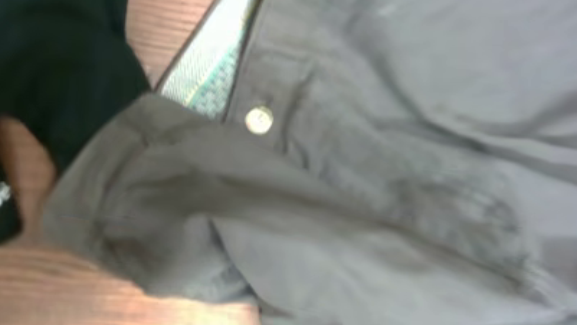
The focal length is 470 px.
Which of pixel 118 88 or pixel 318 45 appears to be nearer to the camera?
pixel 118 88

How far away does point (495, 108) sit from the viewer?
0.353 meters

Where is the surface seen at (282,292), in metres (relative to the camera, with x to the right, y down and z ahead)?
(-0.003, 0.064, 0.227)

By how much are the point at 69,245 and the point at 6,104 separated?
8.7 cm

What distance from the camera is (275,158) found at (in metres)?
0.271

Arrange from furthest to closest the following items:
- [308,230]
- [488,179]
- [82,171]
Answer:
1. [488,179]
2. [82,171]
3. [308,230]

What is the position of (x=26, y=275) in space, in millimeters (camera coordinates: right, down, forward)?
(-170, 73, 280)

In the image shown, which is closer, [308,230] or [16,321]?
[308,230]

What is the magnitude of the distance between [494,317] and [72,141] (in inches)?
10.17

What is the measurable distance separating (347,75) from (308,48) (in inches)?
1.26

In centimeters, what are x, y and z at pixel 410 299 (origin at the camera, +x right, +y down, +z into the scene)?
(6.1, 7.0, 24.1)

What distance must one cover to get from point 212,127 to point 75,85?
0.272 ft

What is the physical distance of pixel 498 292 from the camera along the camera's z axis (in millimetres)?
272

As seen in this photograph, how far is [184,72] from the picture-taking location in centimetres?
29.0

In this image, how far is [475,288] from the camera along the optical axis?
0.865ft

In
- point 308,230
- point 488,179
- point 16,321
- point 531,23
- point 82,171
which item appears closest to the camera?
point 308,230

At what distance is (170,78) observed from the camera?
11.30 inches

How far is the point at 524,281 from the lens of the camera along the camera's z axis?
29.7 centimetres

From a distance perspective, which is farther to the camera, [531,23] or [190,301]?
[531,23]

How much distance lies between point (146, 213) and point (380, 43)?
7.76 inches

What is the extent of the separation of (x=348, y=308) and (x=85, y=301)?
0.177 metres

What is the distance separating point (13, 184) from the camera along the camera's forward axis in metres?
0.270

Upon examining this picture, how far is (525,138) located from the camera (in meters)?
0.363
